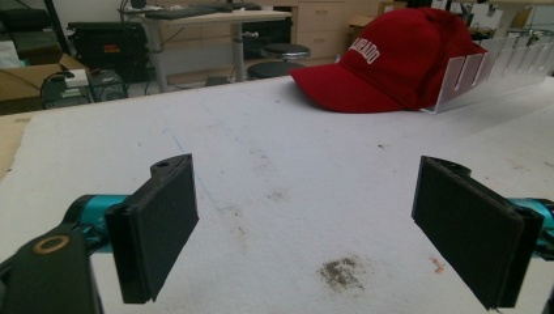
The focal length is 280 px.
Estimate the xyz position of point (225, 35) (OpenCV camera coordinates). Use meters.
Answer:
(-0.426, -0.992, 2.319)

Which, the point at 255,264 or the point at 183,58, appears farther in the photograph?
the point at 183,58

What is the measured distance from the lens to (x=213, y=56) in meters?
1.975

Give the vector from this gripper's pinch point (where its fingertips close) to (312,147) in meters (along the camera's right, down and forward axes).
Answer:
(0.025, -0.017, 0.160)

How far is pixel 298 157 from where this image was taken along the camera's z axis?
25.7cm

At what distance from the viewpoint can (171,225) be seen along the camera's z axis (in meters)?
0.082

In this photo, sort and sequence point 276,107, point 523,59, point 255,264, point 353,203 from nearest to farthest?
1. point 255,264
2. point 353,203
3. point 276,107
4. point 523,59

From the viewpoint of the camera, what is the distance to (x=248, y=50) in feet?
8.916

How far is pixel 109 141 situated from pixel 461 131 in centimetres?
36.9

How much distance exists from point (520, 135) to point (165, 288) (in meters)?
0.369

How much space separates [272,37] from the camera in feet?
9.177

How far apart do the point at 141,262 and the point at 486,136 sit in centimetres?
34.8

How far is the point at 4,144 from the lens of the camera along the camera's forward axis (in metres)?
0.272

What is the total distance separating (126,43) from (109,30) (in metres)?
0.141

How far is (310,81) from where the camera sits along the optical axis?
1.211 ft

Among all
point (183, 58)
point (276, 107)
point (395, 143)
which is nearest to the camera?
point (395, 143)

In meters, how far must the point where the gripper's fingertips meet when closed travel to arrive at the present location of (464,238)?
0.057

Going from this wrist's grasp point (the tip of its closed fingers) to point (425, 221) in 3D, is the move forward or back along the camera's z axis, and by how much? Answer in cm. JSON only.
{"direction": "back", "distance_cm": 1.8}

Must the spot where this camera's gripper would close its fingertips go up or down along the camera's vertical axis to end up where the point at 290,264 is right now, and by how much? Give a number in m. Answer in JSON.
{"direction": "down", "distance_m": 0.053}

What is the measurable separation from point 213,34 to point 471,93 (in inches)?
87.74

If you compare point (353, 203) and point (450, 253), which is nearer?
point (450, 253)

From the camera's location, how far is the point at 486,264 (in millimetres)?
68

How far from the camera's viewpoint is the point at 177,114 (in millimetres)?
336

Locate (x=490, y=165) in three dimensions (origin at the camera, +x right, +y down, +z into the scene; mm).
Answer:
(190, 7, 251)

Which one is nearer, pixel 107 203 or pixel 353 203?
pixel 107 203

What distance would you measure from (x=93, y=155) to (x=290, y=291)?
0.218 metres

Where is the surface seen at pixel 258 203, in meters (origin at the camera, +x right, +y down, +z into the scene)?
(-0.014, 0.033, 0.202)
